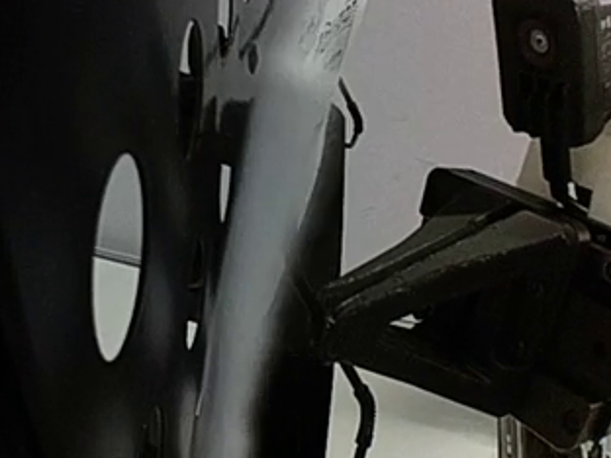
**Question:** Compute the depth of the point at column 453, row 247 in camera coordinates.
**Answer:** 19 centimetres.

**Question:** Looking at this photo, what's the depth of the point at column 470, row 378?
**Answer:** 20 centimetres.

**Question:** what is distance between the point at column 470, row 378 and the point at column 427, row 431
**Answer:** 61 centimetres.

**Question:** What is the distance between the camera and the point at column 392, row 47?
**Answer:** 74 centimetres.

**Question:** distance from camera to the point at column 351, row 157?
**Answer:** 83 centimetres.

